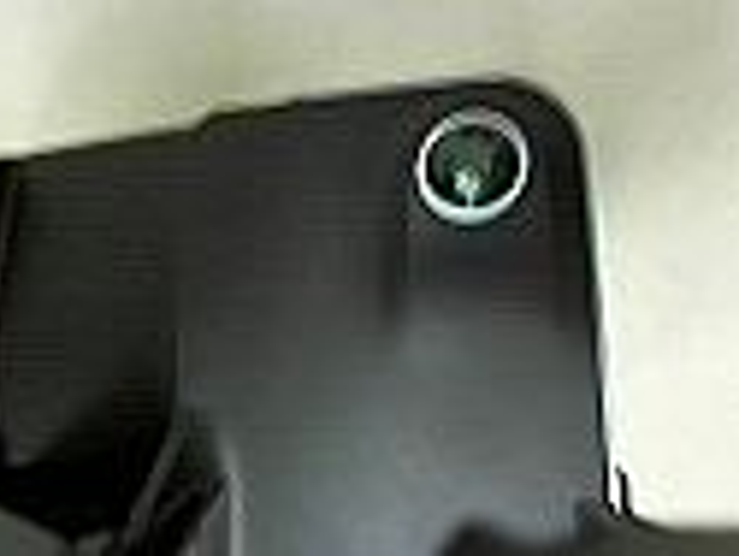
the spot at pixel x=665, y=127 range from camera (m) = 0.505
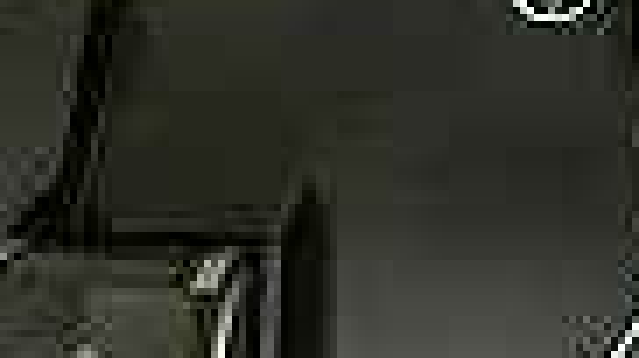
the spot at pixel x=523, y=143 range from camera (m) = 0.404
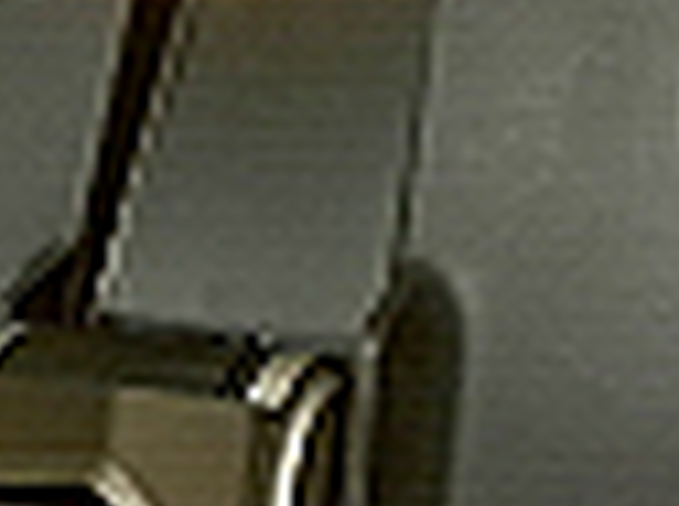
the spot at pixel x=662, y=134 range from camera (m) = 0.450
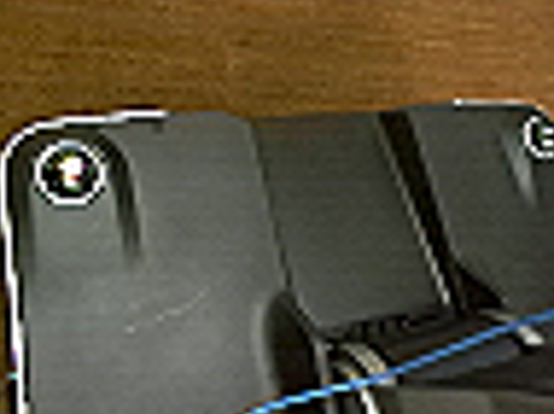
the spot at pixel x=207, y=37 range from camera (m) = 0.802
